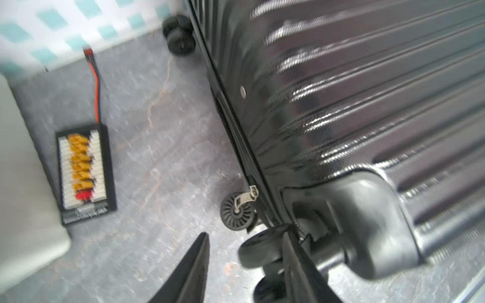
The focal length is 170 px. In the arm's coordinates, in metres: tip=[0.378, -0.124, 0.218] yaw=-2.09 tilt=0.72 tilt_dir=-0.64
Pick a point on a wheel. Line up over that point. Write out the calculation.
Wheel: at (255, 249)
Spot straight below the gripper: (232, 212)
Error right in the picture ≈ 0.010 m
Error up in the picture ≈ -0.009 m
Picture right, in the arm's axes = (cos(yaw), sin(yaw)) = (cos(-2.09), sin(-2.09)) = (-0.496, -0.868)
Picture up, in the arm's axes = (-sin(yaw), cos(yaw)) = (0.868, -0.496)
Move = error right × picture right + error up × picture up = 0.010 × (-0.496, -0.868) + (-0.009) × (0.868, -0.496) = (-0.013, -0.004) m
Target = tip + move = (0.378, -0.124) + (-0.013, -0.004) = (0.365, -0.128) m
Distance to move = √((-0.013)² + (-0.004)²) = 0.014 m
Already lined up (within 0.02 m)? 0.014 < 0.02, so yes
